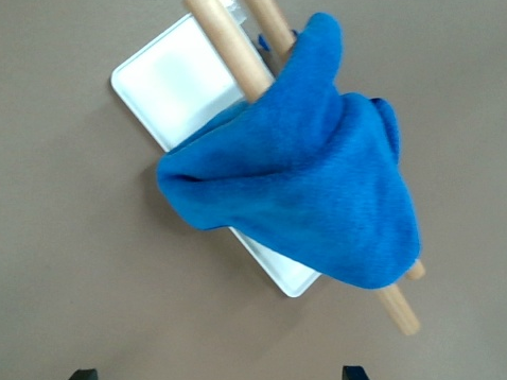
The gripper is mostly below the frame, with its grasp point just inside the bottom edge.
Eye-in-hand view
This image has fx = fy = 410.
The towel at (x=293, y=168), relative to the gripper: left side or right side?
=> Right.
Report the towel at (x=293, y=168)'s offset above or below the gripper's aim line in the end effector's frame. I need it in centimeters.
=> 8.4 cm up.
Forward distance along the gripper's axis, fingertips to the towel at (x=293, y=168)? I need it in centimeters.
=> About 4.9 cm.
